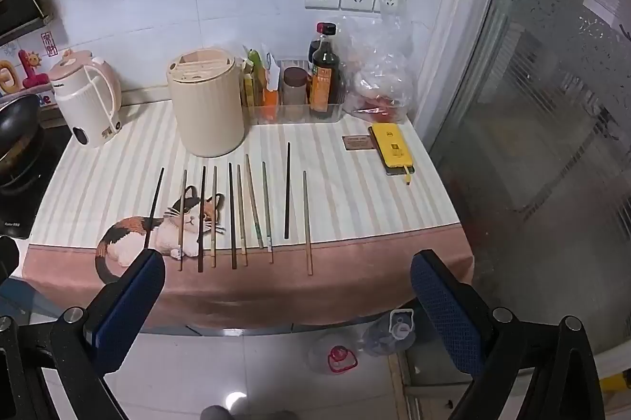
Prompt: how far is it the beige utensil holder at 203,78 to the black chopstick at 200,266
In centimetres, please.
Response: 34.8cm

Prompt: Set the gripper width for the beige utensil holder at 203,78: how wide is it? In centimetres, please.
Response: Maybe 14.5cm.

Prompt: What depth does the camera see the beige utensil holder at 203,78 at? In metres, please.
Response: The beige utensil holder at 203,78 sits about 0.522m away.

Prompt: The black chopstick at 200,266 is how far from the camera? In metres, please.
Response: I'd estimate 0.502m.

